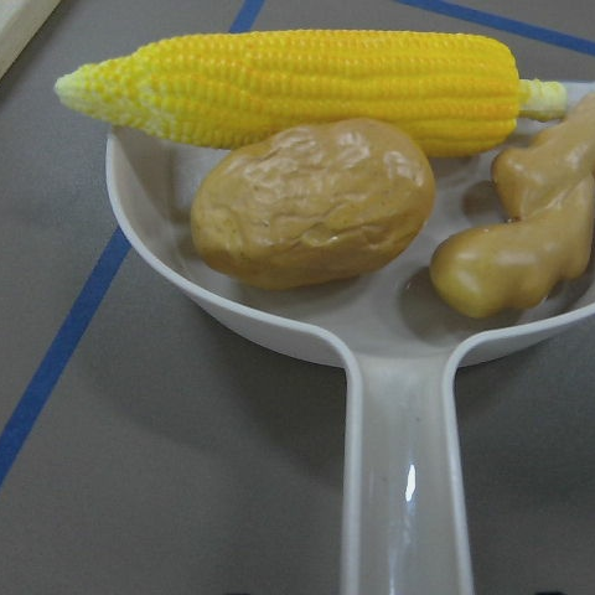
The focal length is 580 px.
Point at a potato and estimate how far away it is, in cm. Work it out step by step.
Location: (320, 203)
Endpoints: (191, 224), (433, 184)
Span in the image = √((433 − 191)² + (224 − 184)²) = 245 px
Actual span ≈ 8.6 cm
Distance = focal length × actual span ÷ span in the image = 580 × 8.6 ÷ 245 = 20.4 cm
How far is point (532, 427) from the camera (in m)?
0.225
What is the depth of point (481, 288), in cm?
21.2
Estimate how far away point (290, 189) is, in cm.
19.4
